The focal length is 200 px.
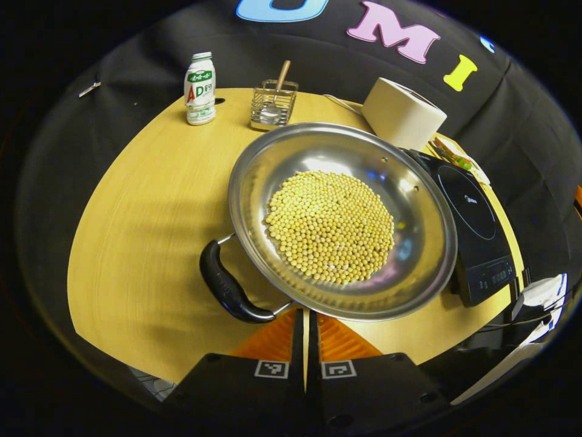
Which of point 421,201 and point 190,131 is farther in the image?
point 190,131

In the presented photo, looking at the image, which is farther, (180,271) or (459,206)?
(459,206)

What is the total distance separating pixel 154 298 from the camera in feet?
0.518

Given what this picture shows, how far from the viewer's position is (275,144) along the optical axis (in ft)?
0.739

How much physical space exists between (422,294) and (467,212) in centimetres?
23.9

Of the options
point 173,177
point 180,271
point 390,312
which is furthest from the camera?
point 173,177

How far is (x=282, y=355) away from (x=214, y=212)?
20.1 centimetres

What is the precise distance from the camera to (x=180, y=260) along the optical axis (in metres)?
0.191

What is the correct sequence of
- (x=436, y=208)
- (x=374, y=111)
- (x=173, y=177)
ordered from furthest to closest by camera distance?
(x=374, y=111), (x=173, y=177), (x=436, y=208)

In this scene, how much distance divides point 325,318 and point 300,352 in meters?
0.048

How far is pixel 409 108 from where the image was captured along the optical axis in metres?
0.284

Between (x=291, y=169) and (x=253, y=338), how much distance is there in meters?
0.225

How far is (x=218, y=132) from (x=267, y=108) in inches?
4.18

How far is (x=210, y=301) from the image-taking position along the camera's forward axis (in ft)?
0.570

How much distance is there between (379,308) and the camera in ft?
0.479

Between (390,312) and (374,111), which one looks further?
(374,111)

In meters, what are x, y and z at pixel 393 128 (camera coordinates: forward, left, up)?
(0.351, -0.222, 0.232)

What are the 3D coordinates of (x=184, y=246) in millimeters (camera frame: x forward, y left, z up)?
(202, 124, -35)

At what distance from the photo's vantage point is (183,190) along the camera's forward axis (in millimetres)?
243

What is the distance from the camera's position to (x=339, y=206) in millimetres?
247

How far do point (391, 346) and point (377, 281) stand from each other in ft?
0.333

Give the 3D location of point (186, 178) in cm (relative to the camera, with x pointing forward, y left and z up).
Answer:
(25.5, 15.5, 6.6)

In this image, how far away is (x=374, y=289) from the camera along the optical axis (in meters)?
0.185
